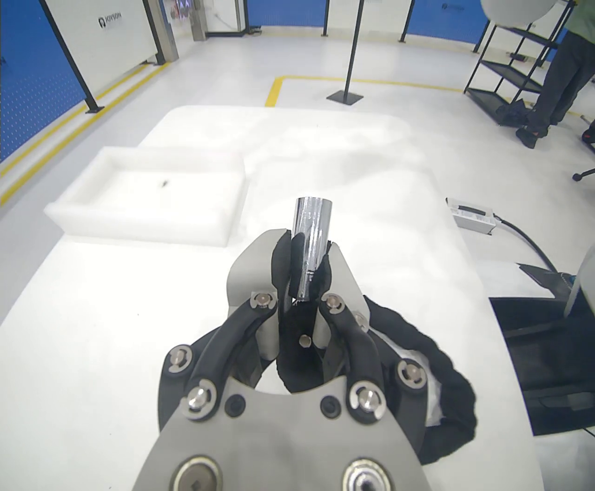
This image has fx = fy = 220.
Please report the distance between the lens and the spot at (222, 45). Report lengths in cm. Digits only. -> 344.0
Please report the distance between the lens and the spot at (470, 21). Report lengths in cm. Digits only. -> 328.8
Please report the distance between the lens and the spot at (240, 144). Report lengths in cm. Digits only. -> 46.0
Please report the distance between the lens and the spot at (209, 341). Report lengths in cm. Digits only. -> 7.6
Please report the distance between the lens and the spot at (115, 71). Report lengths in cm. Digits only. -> 223.1
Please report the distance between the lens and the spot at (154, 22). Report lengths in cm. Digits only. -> 256.5
